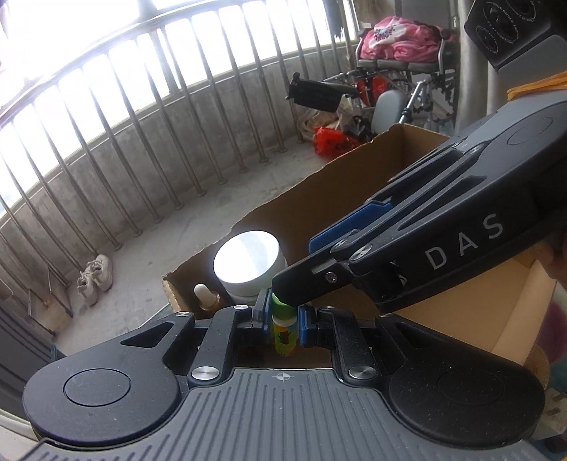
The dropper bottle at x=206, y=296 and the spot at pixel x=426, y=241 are 15 centimetres apart.
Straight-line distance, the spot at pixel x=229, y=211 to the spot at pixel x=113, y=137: 69 centimetres.
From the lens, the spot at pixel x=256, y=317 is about 11 centimetres away.
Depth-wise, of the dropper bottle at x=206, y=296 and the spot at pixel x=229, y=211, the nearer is the dropper bottle at x=206, y=296.
